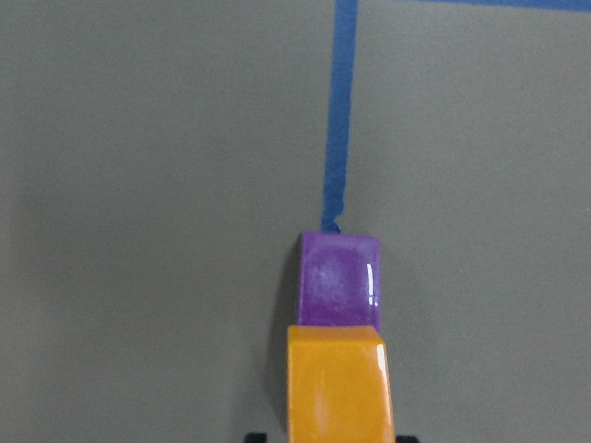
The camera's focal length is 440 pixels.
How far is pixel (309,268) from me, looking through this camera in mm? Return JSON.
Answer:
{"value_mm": 181}
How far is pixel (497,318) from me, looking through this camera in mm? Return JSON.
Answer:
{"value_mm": 198}
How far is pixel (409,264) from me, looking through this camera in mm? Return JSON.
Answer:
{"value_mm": 196}
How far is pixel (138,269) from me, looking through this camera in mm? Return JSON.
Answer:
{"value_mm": 194}
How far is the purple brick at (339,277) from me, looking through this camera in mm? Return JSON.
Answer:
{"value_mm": 181}
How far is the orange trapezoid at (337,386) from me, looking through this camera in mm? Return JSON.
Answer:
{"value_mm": 142}
